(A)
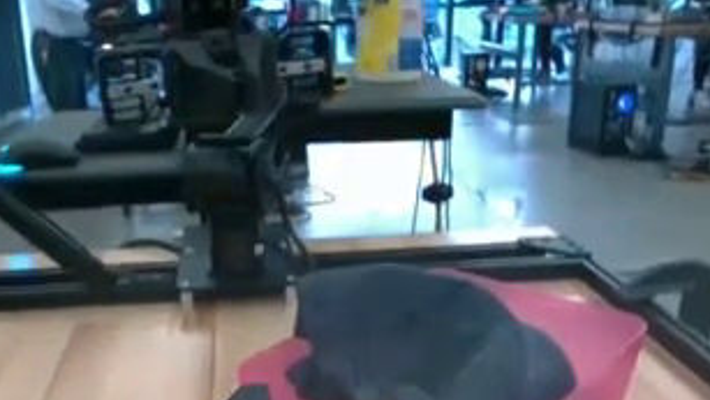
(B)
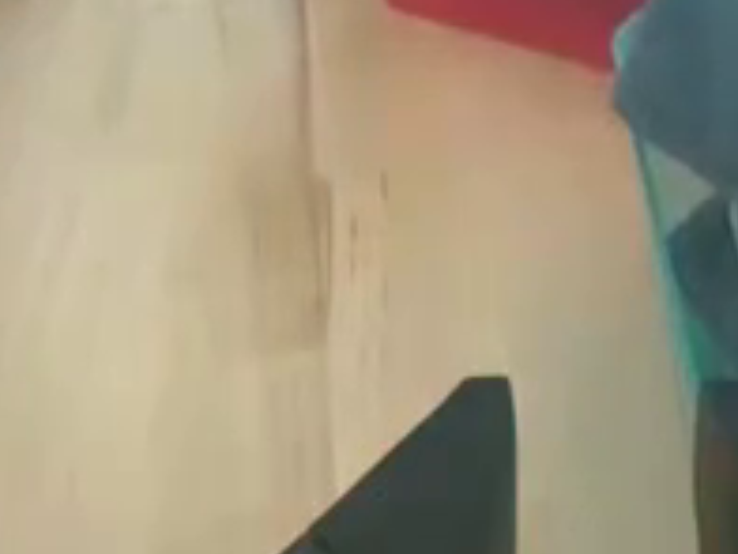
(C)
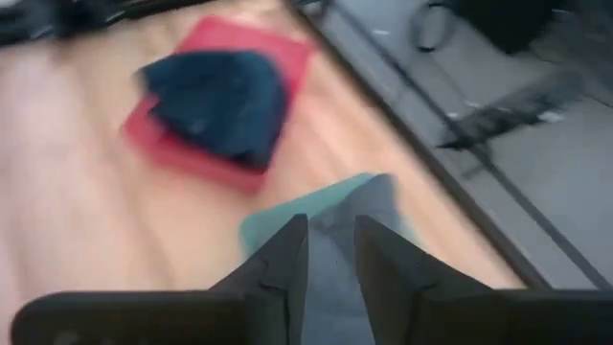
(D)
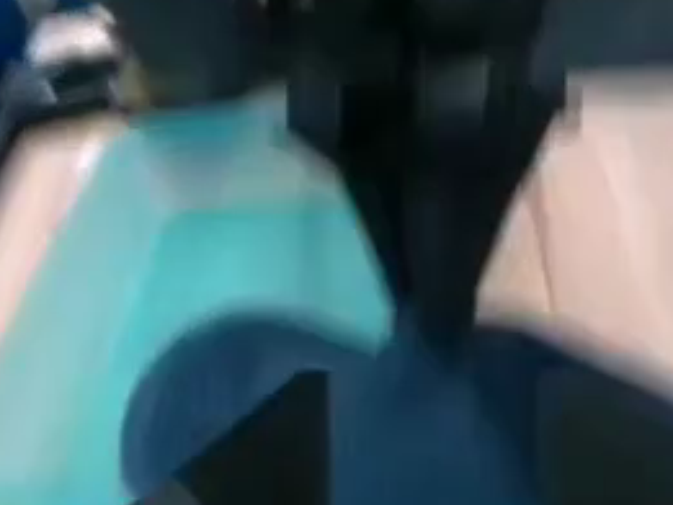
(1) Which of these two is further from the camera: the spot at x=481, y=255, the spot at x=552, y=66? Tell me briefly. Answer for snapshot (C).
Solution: Looks like the spot at x=552, y=66.
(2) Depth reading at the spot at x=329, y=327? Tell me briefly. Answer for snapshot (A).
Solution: About 20 inches.
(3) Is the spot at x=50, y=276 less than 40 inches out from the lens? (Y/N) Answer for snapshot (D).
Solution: Y.
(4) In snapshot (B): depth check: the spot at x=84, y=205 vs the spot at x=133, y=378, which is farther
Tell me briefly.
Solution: It's the spot at x=84, y=205.
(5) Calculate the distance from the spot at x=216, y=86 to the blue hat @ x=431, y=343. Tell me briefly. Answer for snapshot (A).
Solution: ~10 inches
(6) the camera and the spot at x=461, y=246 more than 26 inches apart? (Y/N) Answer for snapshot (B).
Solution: N.
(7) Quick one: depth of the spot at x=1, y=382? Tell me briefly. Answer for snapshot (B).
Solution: Somewhere near 13 inches.
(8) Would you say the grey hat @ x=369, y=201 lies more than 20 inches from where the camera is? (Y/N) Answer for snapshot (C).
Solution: N.
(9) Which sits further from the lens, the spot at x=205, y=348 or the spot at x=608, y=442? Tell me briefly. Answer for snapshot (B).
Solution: Farther: the spot at x=205, y=348
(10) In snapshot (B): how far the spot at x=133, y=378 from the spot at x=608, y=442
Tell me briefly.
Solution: Around 5 inches.
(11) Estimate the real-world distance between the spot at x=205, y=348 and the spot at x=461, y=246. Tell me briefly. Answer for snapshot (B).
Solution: It's about 3 inches.
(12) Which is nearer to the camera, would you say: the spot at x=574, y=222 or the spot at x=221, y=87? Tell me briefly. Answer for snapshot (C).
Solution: The spot at x=221, y=87 sits closer.
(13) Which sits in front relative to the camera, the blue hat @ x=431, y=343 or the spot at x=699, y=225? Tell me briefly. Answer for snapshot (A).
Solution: The blue hat @ x=431, y=343, by the look of it.
